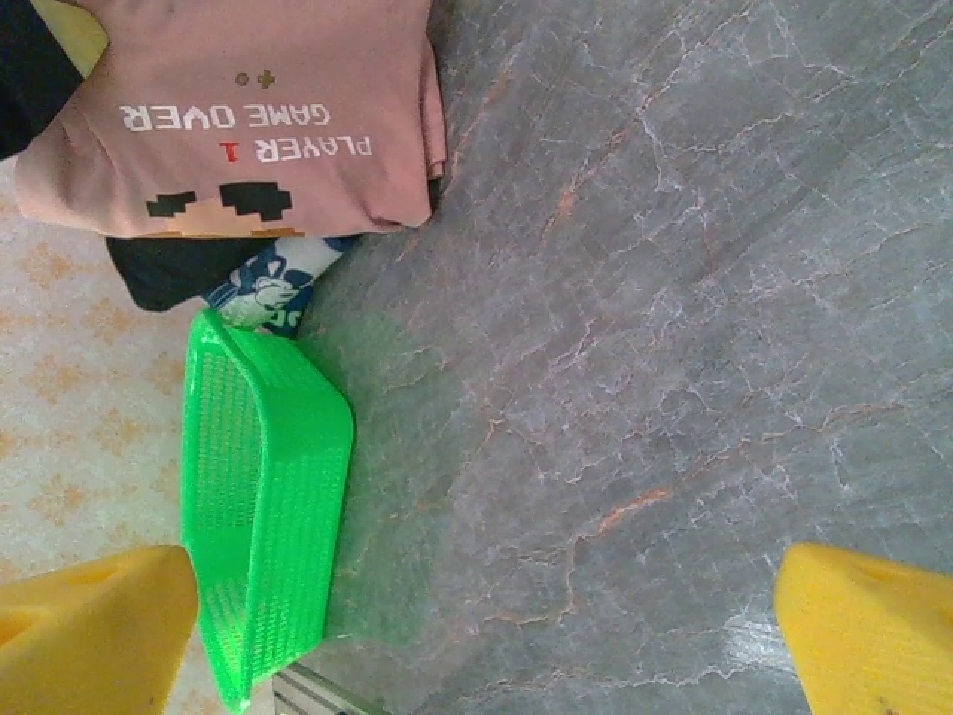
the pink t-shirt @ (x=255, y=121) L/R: Left
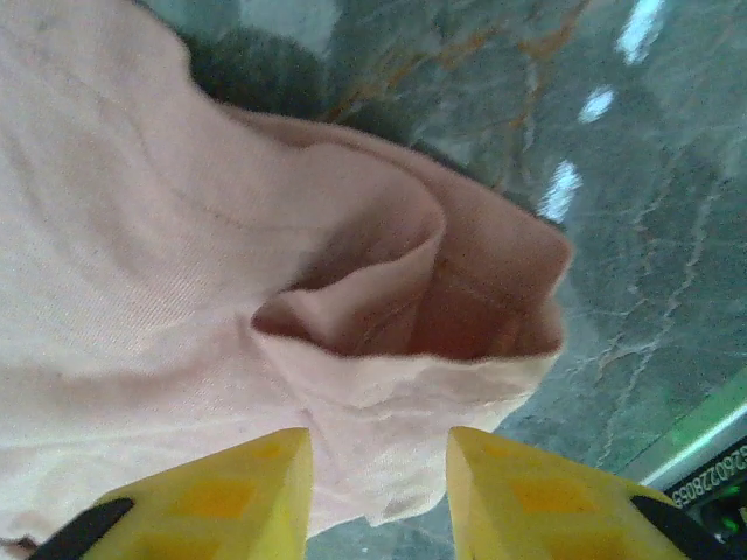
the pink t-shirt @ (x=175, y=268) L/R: Left
